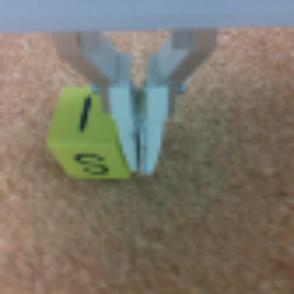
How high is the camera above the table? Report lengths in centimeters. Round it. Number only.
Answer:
18
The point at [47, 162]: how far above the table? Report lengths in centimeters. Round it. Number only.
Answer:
0
